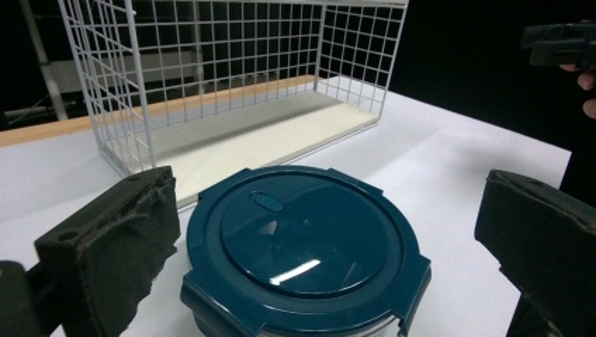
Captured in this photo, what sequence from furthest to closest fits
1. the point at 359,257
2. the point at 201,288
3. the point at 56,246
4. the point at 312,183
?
the point at 312,183, the point at 359,257, the point at 201,288, the point at 56,246

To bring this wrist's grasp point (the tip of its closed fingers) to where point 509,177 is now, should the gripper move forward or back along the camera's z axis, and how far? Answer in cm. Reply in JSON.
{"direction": "back", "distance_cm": 3.5}

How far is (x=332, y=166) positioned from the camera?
402mm

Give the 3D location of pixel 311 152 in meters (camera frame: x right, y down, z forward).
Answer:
(0.018, -0.023, 0.424)

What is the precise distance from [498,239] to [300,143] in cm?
34.7

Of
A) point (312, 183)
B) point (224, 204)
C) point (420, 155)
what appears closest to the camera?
point (224, 204)

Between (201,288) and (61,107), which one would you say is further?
(61,107)

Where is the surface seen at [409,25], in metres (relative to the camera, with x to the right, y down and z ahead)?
(0.294, -0.377, 0.799)

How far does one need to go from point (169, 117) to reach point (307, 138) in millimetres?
212

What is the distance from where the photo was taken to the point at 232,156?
0.370m

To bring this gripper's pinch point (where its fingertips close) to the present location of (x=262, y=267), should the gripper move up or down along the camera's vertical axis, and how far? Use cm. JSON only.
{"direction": "down", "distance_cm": 4.6}

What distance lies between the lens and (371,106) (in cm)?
60.2

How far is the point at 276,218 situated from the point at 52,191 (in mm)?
252

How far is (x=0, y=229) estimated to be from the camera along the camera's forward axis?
0.255 meters

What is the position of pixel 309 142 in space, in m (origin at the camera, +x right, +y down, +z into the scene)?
(0.016, -0.036, 0.424)

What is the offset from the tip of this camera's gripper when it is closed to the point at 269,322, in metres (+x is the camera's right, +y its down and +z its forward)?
(-0.023, 0.064, 0.027)

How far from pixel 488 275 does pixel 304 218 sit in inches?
7.30

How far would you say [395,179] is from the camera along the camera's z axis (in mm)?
391

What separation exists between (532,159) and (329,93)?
382 millimetres

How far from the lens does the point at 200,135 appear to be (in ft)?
1.334

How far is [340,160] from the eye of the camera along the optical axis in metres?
0.416

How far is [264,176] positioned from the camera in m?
0.244

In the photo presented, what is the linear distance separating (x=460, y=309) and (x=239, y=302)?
18.3 cm

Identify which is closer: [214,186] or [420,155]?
[214,186]

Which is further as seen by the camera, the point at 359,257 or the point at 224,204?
the point at 224,204

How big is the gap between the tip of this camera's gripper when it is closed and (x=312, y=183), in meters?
0.128

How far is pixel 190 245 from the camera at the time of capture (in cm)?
17.3
